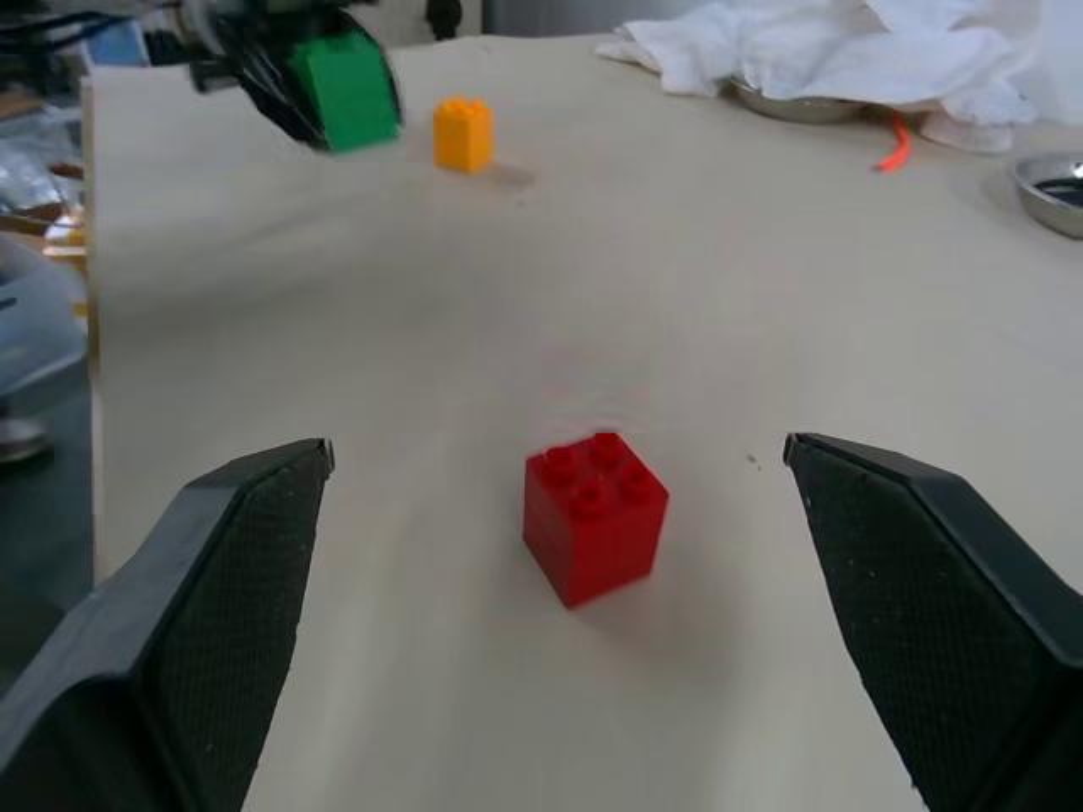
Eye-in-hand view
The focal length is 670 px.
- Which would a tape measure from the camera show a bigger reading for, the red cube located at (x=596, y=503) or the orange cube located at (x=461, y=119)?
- The orange cube
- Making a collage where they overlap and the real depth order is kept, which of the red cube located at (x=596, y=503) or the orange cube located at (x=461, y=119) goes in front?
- The red cube
